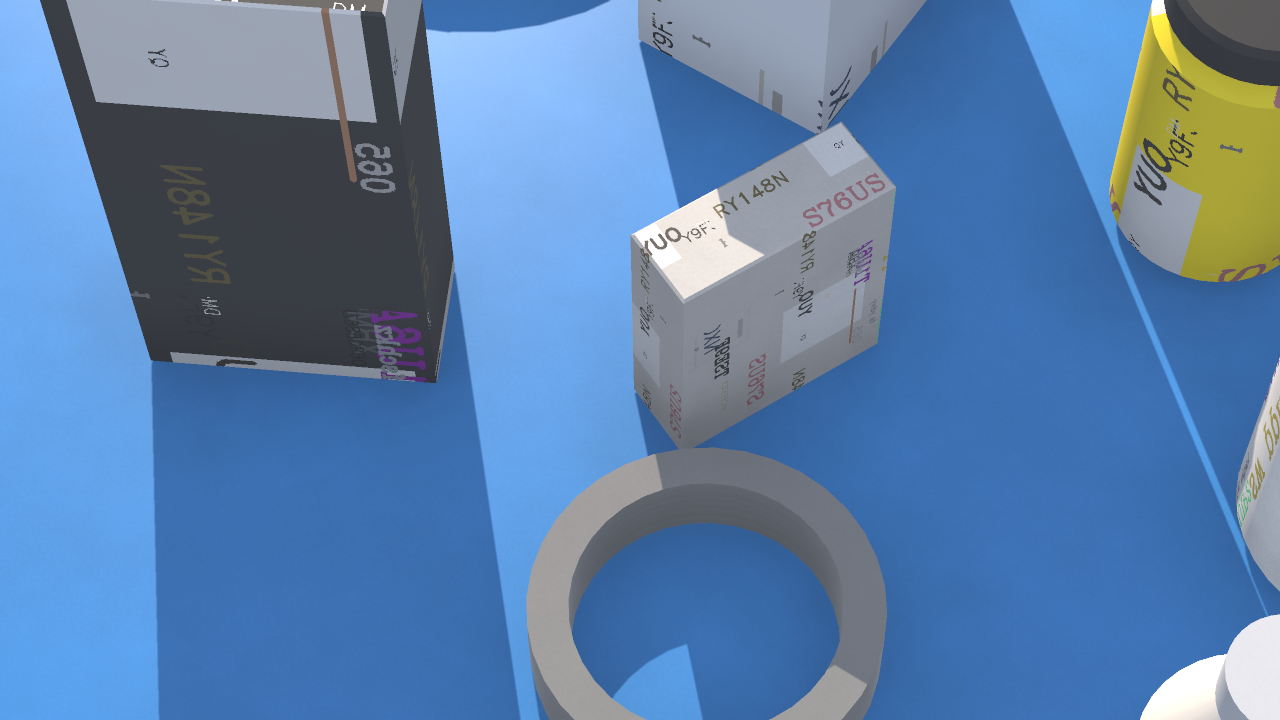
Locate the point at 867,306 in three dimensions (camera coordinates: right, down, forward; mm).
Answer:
(66, -16, 821)

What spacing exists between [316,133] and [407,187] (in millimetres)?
31

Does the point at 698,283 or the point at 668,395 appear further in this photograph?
the point at 668,395

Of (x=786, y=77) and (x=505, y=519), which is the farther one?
(x=786, y=77)

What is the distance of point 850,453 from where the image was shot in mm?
826

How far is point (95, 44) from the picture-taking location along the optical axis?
709 millimetres

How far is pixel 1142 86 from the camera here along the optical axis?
807mm

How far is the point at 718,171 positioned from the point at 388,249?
14.0 centimetres

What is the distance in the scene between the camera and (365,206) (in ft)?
2.495

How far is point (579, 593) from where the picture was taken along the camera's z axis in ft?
2.617

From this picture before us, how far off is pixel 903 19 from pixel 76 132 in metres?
0.265

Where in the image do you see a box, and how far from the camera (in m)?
(760, 285), 0.772 m

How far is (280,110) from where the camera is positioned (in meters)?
0.726

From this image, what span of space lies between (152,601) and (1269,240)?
13.49 inches

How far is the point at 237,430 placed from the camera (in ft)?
2.730

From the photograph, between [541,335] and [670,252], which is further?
[541,335]

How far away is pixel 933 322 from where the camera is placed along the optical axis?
849 mm

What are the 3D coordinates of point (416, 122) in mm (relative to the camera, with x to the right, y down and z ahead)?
(-60, -64, 755)
